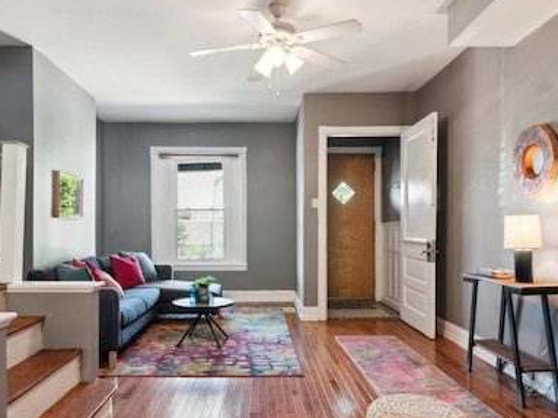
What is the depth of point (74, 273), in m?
3.676
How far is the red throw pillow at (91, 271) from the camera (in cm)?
398.0
